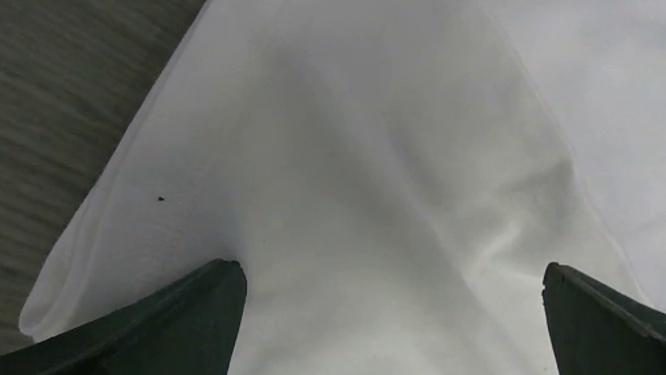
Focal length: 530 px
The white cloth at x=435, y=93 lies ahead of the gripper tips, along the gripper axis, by 4.9 cm.
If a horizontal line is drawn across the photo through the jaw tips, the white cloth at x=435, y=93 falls above it.
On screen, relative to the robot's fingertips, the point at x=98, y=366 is lower.
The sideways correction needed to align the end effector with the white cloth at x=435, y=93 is 1.4 cm right.
